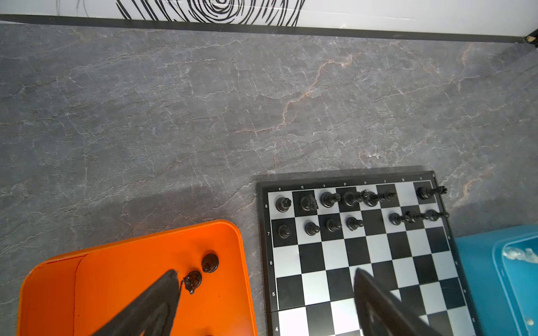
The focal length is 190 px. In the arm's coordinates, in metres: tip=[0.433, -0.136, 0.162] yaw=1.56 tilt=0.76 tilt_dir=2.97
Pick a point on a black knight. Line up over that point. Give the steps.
Black knight: pixel (193, 281)
Going straight down, the gripper lands at: (247, 249)
Offset right in the picture ≈ -0.060 m
Offset up in the picture ≈ -0.028 m
Picture right, in the arm's axes = (cos(yaw), sin(yaw)) = (cos(1.56), sin(1.56)) = (0.011, 1.000)
Picture up, in the arm's axes = (-sin(yaw), cos(yaw)) = (-1.000, 0.011)
Move = offset right × picture right + offset up × picture up = -0.060 × (0.011, 1.000) + (-0.028) × (-1.000, 0.011) = (0.027, -0.060) m
Goal = tip + move = (0.433, -0.136) + (0.027, -0.060) = (0.460, -0.196) m
Length of the move = √(0.027² + (-0.060)²) = 0.066 m
Already lined up (within 0.02 m)? 0.066 ≥ 0.02, so no
